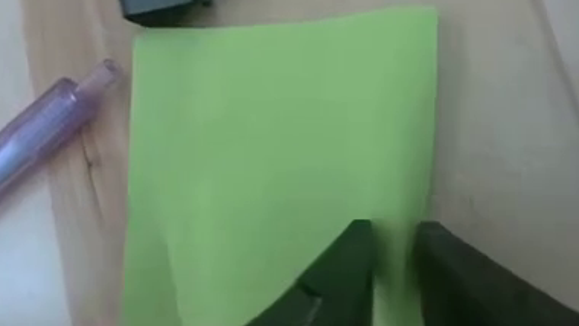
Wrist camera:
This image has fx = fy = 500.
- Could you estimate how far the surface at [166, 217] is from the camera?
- around 11.7 centimeters
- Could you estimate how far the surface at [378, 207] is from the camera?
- around 10.1 centimeters
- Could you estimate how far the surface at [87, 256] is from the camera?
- around 12.7 centimeters
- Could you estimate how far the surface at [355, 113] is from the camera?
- around 10.4 centimeters
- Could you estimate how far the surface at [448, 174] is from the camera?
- around 9.8 centimeters
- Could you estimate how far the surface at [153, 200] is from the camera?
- around 11.8 centimeters
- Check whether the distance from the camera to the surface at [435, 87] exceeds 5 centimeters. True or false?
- true
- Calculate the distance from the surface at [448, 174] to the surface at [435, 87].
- around 1.8 centimeters
